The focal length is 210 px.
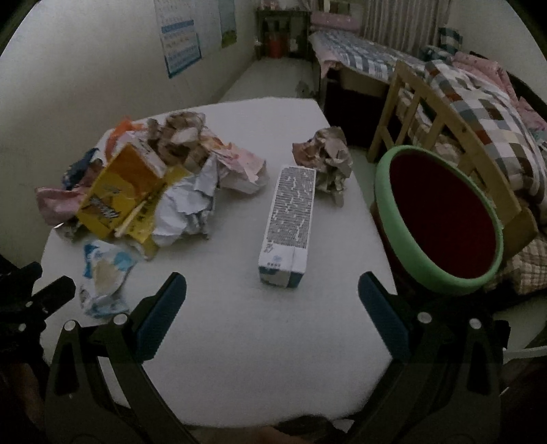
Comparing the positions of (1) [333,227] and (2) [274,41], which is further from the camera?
(2) [274,41]

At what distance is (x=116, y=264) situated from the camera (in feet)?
0.612

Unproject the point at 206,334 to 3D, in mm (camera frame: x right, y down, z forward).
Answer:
(-61, 113, 167)

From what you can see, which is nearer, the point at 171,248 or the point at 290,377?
the point at 290,377

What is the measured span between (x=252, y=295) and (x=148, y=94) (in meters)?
0.903

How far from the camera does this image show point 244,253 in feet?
0.708

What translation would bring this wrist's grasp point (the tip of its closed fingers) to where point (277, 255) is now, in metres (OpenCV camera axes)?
(0.003, -0.005, 0.031)

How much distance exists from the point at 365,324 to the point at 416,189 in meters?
0.291

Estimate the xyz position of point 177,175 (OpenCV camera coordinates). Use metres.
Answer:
(-0.116, -0.048, 0.237)

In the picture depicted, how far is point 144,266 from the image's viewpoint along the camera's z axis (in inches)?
8.03

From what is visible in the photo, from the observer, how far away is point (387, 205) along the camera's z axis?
0.212 m

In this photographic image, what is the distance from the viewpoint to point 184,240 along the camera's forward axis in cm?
22.4

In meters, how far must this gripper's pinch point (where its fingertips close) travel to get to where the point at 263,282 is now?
0.076

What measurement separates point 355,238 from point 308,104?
31.8 centimetres

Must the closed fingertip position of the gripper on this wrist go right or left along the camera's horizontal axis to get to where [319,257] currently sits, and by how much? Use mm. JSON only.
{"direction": "right", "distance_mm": 48}

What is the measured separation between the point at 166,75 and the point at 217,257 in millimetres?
976

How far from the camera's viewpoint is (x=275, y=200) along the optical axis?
0.618ft

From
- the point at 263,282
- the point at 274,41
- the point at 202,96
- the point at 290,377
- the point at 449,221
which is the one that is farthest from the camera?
the point at 274,41

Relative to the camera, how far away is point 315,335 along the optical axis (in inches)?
6.58

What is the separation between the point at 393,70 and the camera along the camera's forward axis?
0.628 metres

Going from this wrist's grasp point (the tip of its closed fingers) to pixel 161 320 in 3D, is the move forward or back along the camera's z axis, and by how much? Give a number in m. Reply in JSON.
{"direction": "back", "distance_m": 0.053}

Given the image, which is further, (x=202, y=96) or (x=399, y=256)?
(x=202, y=96)

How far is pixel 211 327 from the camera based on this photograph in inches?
6.75

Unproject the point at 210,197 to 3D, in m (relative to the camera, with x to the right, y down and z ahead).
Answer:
(-0.062, -0.017, 0.205)

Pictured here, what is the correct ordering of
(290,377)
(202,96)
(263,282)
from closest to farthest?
(290,377)
(263,282)
(202,96)

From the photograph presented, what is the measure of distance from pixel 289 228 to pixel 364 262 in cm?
10.0

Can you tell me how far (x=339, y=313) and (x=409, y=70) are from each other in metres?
0.794
